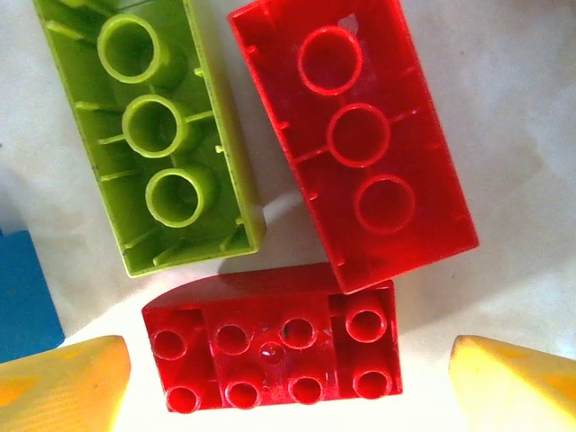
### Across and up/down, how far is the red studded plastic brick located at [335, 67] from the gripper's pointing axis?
Move the gripper 0.009 metres to the right and 0.069 metres up.

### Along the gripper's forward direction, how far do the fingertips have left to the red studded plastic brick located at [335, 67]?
Close to 0.011 metres.

